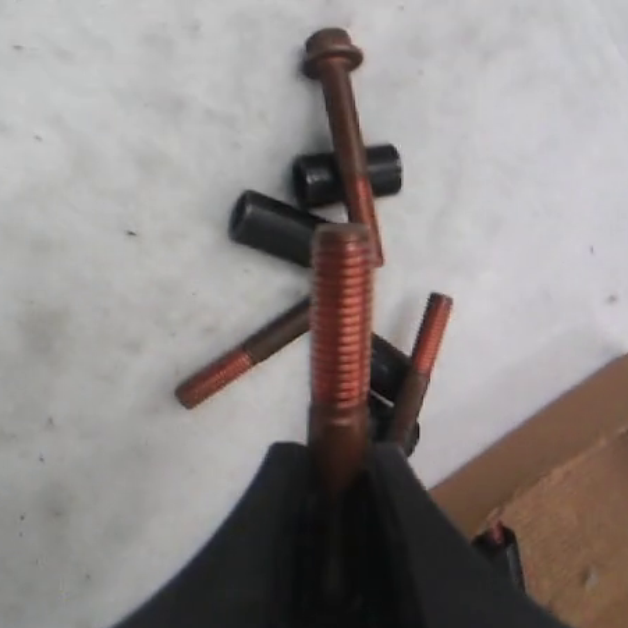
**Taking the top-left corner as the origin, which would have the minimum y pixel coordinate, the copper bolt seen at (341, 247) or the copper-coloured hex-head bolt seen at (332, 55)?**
The copper-coloured hex-head bolt

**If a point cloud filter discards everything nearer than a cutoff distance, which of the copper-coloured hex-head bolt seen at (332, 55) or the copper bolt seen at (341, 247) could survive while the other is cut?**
The copper-coloured hex-head bolt

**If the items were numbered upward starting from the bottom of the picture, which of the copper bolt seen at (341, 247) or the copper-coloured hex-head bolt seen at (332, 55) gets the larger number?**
The copper-coloured hex-head bolt

